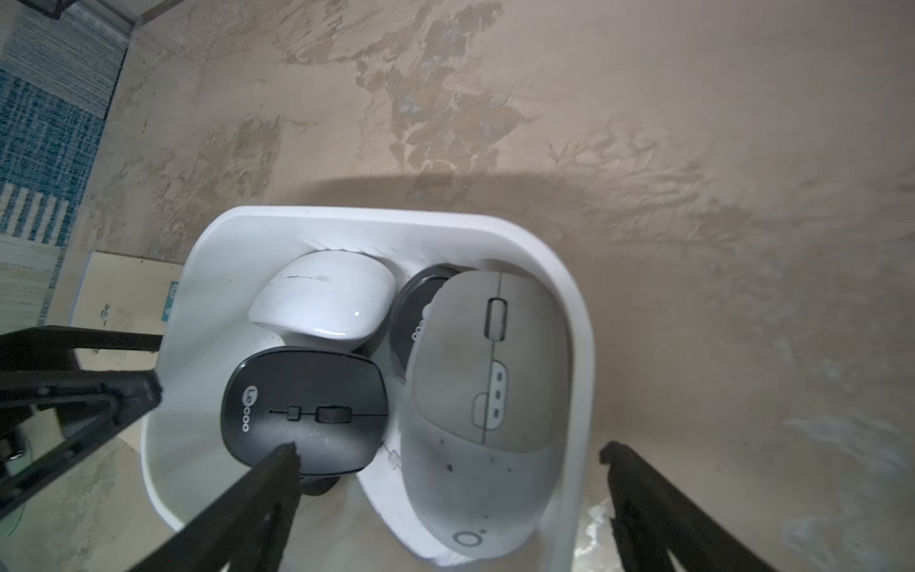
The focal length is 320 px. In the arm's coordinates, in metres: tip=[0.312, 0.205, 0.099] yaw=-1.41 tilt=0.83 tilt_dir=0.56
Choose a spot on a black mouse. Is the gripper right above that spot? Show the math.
Black mouse: at (302, 406)
Spot straight below the gripper: (475, 454)
Error right in the image ≈ -0.092 m
Error up in the image ≈ 0.012 m
Image right, in the arm's axes = (cos(yaw), sin(yaw)) = (cos(-1.41), sin(-1.41)) = (0.160, -0.987)
Image up, in the arm's axes = (-sin(yaw), cos(yaw)) = (0.987, 0.160)
Move = error right · image right + error up · image up = -0.092 · (0.160, -0.987) + 0.012 · (0.987, 0.160) = (-0.003, 0.093) m
New position = tip + move = (0.312, 0.205) + (-0.003, 0.093) = (0.309, 0.298) m
Length of the move = √((-0.003)² + 0.093²) = 0.093 m
Lined up (within 0.02 m)? 0.093 ≥ 0.02, so no
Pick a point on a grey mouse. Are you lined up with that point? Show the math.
Grey mouse: at (485, 395)
Spot straight below the gripper: (475, 454)
Error right in the image ≈ 0.004 m
Error up in the image ≈ 0.018 m
Image right, in the arm's axes = (cos(yaw), sin(yaw)) = (cos(-1.41), sin(-1.41)) = (0.160, -0.987)
Image up, in the arm's axes = (-sin(yaw), cos(yaw)) = (0.987, 0.160)
Move = error right · image right + error up · image up = 0.004 · (0.160, -0.987) + 0.018 · (0.987, 0.160) = (0.018, -0.001) m
New position = tip + move = (0.312, 0.205) + (0.018, -0.001) = (0.330, 0.204) m
Length of the move = √(0.018² + (-0.001)²) = 0.018 m
Lined up (within 0.02 m)? 0.018 < 0.02, so yes
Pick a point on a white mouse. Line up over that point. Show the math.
White mouse: at (321, 296)
Spot straight below the gripper: (475, 454)
Error right in the image ≈ -0.102 m
Error up in the image ≈ 0.067 m
Image right, in the arm's axes = (cos(yaw), sin(yaw)) = (cos(-1.41), sin(-1.41)) = (0.160, -0.987)
Image up, in the arm's axes = (-sin(yaw), cos(yaw)) = (0.987, 0.160)
Move = error right · image right + error up · image up = -0.102 · (0.160, -0.987) + 0.067 · (0.987, 0.160) = (0.050, 0.111) m
New position = tip + move = (0.312, 0.205) + (0.050, 0.111) = (0.362, 0.316) m
Length of the move = √(0.050² + 0.111²) = 0.122 m
Already lined up (within 0.02 m)? 0.122 ≥ 0.02, so no
